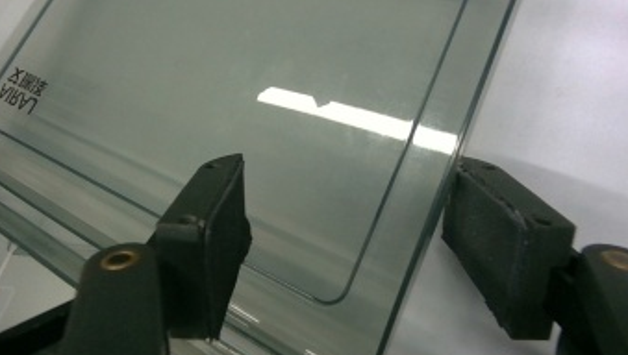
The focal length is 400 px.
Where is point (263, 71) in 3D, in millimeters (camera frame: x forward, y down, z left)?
(145, -39, 18)

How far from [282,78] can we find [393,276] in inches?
2.99

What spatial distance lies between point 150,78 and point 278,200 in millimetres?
79

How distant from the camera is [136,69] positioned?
0.545 feet

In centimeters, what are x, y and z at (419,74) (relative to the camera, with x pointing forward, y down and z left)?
(12.5, -3.2, -3.3)

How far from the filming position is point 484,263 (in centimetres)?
8.0

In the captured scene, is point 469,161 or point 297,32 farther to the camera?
point 297,32

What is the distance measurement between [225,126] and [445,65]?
0.076m

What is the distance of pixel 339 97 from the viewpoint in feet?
0.433

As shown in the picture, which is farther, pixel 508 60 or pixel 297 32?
pixel 297 32

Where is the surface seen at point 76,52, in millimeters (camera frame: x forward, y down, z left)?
(182, -58, 109)

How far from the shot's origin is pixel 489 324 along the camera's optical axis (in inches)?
4.15

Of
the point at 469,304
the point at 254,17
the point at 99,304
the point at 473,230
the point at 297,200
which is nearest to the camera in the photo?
the point at 99,304

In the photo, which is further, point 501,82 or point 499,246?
point 501,82

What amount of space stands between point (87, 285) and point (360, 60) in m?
0.104

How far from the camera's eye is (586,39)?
0.112m

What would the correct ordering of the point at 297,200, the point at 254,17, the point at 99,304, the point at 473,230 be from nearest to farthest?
the point at 99,304, the point at 473,230, the point at 297,200, the point at 254,17

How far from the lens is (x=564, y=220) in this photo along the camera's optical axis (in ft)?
0.222

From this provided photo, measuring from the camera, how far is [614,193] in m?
0.102

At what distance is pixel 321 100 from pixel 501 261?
79 millimetres

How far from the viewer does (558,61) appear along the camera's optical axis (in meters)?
0.114

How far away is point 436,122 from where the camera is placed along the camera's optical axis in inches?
4.73

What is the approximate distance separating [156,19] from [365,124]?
0.107 meters
